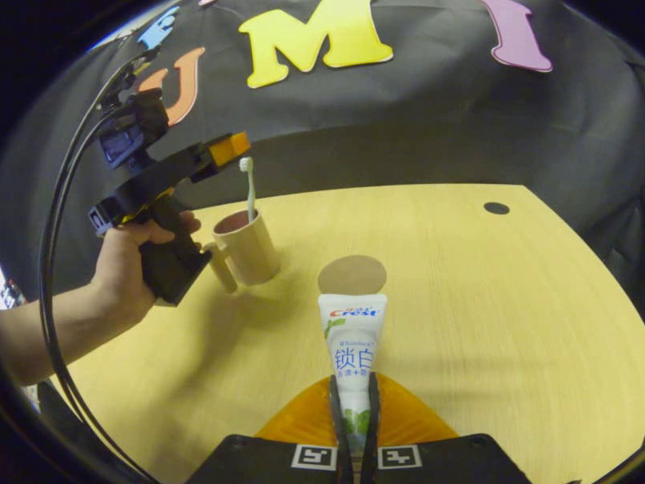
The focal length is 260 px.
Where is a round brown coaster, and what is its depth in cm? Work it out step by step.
Pixel: (352, 275)
Edges: (318, 274), (386, 274)
Apparent size = 386 - 318 = 68 px
Real size: about 9.2 cm
Depth = focal length * real size / apparent size = 260 * 9.2 / 68 = 35.2 cm
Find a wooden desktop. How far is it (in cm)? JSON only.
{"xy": [487, 308], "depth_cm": 26.7}
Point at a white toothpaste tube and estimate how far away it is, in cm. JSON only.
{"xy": [352, 340], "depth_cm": 15.0}
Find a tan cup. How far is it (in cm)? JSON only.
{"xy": [245, 248], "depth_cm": 30.3}
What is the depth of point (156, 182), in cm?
13.3
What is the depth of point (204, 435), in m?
0.169
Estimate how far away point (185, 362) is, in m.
0.244
